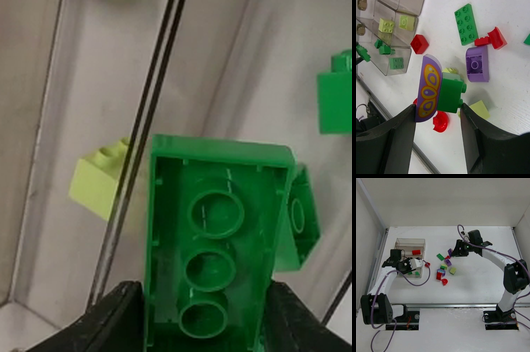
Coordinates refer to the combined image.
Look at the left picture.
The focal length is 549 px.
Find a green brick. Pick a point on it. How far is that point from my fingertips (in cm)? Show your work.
Where the fingertips would meet: at (201, 293), depth ≈ 14.9 cm
Green brick: at (213, 248), depth ≈ 12.5 cm
Forward = object depth − fingertip depth = 12.5 − 14.9 = -2.4 cm
Right of the fingertips ≈ 0.4 cm
Down from the fingertips ≈ -1.3 cm
Distance = √(forward² + right² + down²) = √((-2.4)² + 0.4² + (-1.3)²) = 2.8 cm
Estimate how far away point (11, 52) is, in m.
0.248
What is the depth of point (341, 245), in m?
0.220
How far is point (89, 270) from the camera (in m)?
0.281
